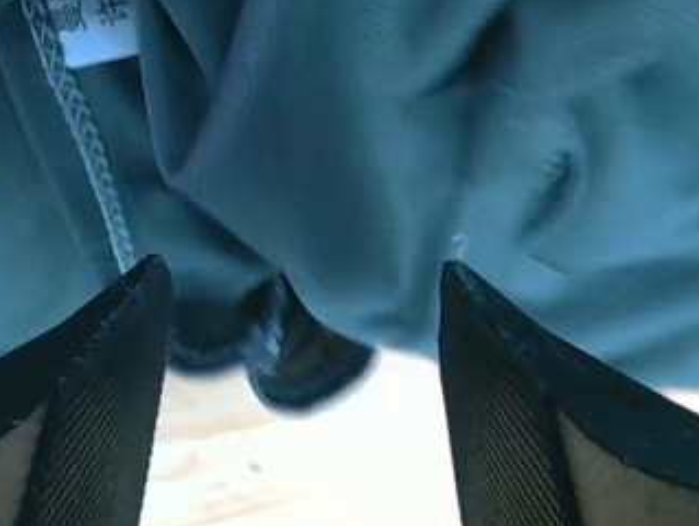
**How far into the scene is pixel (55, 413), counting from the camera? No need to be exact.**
~85 millimetres

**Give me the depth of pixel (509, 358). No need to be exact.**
~104 millimetres

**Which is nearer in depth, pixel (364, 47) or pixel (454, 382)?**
Pixel (364, 47)

